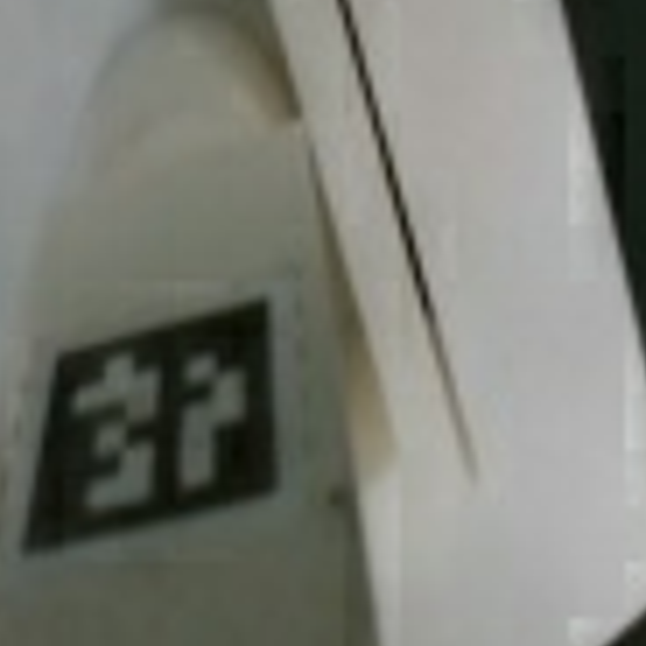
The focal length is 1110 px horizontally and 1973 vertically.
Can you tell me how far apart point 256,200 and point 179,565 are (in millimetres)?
37

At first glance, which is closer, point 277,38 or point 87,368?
point 87,368

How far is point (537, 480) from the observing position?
0.464ft

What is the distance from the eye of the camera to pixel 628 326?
13.8 cm

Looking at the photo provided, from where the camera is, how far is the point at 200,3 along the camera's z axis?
0.148m

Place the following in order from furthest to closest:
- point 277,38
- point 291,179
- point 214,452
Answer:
point 277,38
point 291,179
point 214,452

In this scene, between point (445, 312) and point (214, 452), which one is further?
point (445, 312)

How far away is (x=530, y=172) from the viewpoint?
13.2 cm

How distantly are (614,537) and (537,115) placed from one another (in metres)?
0.034

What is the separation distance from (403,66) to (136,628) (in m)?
0.061

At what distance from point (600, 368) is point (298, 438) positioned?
0.201ft

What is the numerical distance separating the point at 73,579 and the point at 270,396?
0.019 m

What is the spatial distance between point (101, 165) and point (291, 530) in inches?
2.26

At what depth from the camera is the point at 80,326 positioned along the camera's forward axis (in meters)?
0.104

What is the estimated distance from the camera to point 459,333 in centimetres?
13.5

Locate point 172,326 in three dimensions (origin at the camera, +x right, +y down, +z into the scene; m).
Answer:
(-0.014, 0.000, 0.101)

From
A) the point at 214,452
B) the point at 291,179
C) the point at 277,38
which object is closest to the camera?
the point at 214,452

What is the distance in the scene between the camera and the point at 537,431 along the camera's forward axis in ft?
0.458

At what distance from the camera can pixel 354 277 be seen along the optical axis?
0.132 metres

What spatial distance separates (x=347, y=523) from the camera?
8.2cm

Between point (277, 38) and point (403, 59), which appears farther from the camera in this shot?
point (277, 38)

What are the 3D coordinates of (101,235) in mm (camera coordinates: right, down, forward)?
(-23, -5, 114)

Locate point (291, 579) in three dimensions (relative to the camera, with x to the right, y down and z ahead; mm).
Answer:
(-2, 10, 79)
